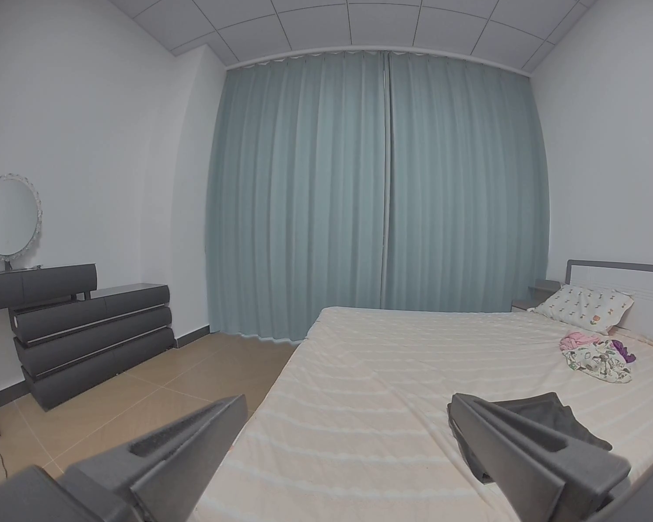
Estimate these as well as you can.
the surface at (413, 401)-to-surface at (249, 280) depth gap (cm)	159
range to the surface at (416, 98) (cm)	179
straight-line distance the surface at (239, 338) to the surface at (416, 98) (cm)	281
